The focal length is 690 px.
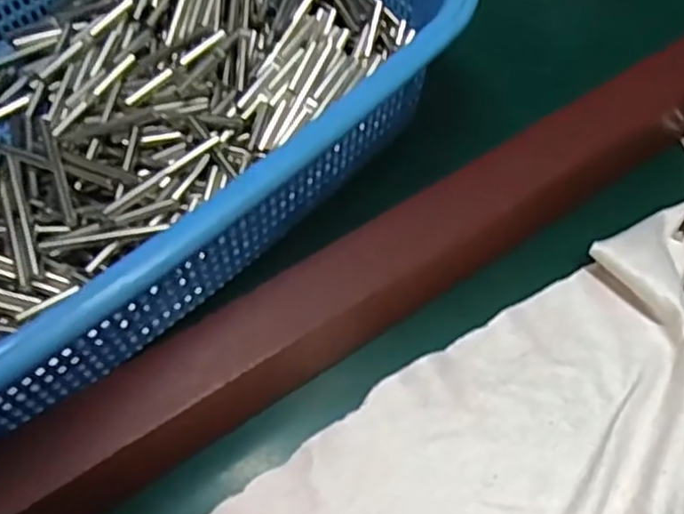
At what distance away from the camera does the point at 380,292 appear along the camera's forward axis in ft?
0.816

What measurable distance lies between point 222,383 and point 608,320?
0.155m

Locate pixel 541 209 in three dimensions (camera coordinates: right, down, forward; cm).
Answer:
(8.4, -2.0, 28.7)

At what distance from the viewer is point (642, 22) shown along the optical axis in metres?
0.386

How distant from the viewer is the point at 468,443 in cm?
24.8

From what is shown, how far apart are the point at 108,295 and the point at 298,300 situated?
0.064 m

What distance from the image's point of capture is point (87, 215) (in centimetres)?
29.0

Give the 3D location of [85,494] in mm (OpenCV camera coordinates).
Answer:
(-81, 76, 223)

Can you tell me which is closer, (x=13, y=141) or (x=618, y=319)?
(x=618, y=319)

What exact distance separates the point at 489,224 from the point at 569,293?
0.155 feet

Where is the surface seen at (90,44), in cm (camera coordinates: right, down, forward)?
(-11.1, -9.3, 33.5)

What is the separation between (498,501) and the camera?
236mm

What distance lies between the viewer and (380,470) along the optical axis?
0.804 feet

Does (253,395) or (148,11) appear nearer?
(253,395)

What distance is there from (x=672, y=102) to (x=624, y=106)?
26 mm

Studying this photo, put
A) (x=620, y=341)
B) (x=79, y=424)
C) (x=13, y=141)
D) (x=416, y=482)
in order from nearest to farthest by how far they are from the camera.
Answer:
(x=79, y=424) < (x=416, y=482) < (x=620, y=341) < (x=13, y=141)

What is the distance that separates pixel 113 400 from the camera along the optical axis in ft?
0.730

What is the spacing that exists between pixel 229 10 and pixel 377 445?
0.674 ft

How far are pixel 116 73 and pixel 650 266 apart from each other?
0.243 metres

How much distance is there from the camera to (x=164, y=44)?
0.334m

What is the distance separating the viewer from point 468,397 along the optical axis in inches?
10.15

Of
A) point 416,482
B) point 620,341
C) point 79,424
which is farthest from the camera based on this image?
point 620,341

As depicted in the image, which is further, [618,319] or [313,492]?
[618,319]
